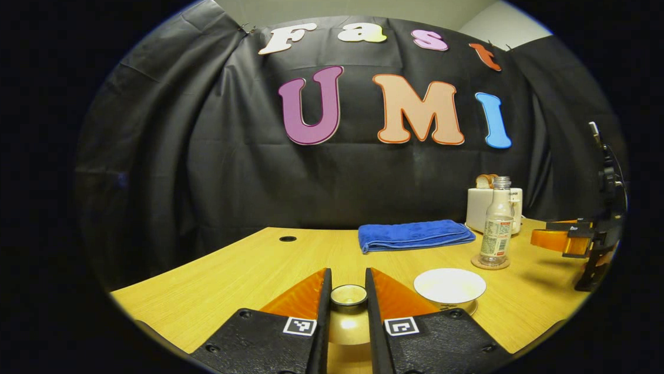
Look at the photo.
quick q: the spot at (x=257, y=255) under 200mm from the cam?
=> no
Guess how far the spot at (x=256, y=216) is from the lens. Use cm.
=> About 66.4cm.
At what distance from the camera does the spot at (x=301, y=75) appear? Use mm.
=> Maybe 637mm.
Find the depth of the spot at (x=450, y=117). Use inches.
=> Around 21.9in.
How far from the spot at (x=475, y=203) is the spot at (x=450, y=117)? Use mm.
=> I get 365mm.
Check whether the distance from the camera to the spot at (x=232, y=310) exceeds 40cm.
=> no
